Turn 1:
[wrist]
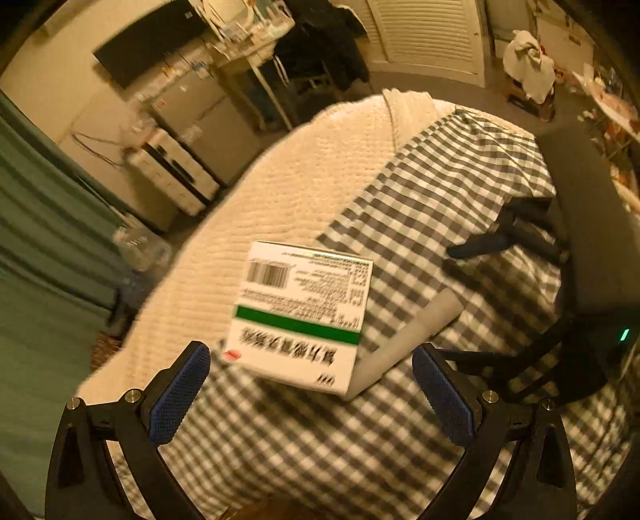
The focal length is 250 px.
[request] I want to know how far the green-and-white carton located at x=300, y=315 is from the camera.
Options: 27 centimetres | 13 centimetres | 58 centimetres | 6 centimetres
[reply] 13 centimetres
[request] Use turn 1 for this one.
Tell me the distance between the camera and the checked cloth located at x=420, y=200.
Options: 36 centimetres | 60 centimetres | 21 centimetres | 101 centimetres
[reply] 21 centimetres
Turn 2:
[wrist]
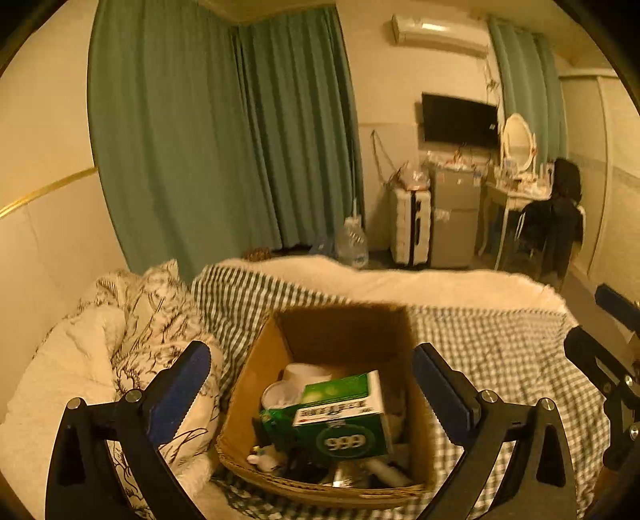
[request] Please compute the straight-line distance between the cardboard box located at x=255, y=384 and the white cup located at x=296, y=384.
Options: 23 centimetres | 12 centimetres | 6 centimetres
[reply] 6 centimetres
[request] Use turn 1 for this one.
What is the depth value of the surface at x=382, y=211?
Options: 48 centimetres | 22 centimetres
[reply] 22 centimetres
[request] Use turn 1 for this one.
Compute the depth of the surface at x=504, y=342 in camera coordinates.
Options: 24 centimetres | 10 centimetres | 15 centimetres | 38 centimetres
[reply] 15 centimetres
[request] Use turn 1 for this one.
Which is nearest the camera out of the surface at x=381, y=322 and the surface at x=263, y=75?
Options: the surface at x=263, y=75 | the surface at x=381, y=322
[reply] the surface at x=381, y=322
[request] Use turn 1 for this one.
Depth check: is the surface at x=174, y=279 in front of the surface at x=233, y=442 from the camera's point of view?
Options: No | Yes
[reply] No
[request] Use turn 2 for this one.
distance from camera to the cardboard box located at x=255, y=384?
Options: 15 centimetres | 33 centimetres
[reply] 33 centimetres
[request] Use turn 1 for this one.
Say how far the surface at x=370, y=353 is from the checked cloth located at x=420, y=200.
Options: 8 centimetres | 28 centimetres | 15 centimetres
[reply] 15 centimetres
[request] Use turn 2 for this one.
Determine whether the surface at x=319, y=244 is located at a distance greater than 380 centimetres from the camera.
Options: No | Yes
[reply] No
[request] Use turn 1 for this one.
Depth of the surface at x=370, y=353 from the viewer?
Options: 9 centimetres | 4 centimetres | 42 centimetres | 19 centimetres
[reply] 19 centimetres
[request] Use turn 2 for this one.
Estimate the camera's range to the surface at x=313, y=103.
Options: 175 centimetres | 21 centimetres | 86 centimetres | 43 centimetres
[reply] 175 centimetres
